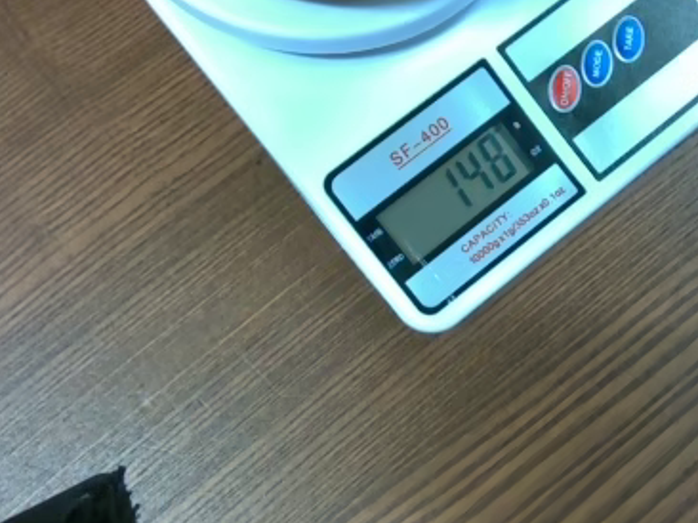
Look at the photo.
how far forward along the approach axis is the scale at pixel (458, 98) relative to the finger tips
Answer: 13.7 cm.
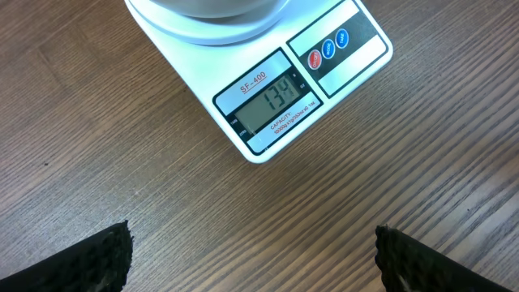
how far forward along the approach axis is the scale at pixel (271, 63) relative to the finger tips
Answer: 13.7 cm.
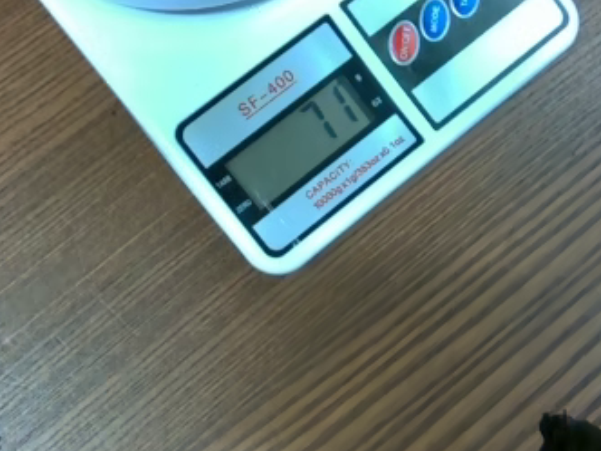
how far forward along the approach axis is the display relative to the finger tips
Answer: 12.8 cm.
